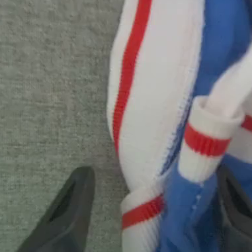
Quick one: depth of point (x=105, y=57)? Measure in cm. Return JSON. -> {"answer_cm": 10.8}
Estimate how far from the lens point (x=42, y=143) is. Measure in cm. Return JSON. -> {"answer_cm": 10.6}
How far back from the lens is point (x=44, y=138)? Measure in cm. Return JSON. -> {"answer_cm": 10.6}
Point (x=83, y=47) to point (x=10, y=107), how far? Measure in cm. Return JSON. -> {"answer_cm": 2.9}
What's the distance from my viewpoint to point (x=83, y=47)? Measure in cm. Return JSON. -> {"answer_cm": 10.7}
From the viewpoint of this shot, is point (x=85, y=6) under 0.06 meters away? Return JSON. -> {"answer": false}
